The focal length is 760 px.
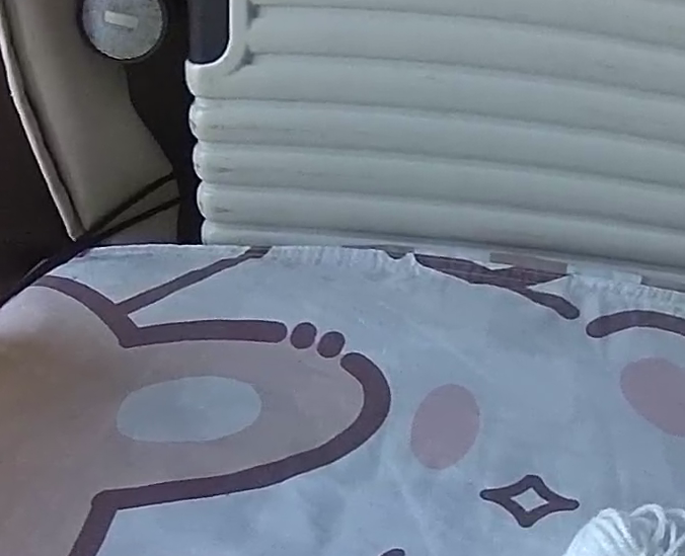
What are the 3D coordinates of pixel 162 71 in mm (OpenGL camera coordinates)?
(-103, 117, -407)

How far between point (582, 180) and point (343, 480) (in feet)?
0.646

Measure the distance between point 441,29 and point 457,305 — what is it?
13.6 cm

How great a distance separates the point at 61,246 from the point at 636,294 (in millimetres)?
343

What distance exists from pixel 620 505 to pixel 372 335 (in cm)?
14.2

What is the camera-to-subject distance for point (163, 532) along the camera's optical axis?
27.3 cm

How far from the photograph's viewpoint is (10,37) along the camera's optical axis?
0.358m

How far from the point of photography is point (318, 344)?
1.170 ft

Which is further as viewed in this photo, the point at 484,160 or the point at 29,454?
the point at 484,160

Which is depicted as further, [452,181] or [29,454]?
[452,181]

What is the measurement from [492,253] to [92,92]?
0.243 metres

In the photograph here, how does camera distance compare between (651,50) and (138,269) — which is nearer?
(651,50)

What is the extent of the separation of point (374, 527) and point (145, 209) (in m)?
0.292

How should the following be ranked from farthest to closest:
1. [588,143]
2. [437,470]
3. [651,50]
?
[588,143] → [651,50] → [437,470]

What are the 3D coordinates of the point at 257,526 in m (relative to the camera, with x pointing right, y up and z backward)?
(-0.034, -0.092, -0.274)

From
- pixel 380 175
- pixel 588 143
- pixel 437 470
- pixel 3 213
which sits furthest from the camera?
pixel 3 213

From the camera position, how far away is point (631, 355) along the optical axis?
33.9cm

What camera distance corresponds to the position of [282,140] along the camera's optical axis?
39.5 centimetres

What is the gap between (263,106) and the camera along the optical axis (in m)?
0.386

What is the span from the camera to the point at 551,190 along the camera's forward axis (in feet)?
1.243

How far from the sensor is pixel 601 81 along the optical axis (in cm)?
34.1

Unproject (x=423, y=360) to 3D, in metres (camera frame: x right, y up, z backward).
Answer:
(0.037, -0.038, -0.344)

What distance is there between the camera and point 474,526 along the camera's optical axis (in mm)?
267
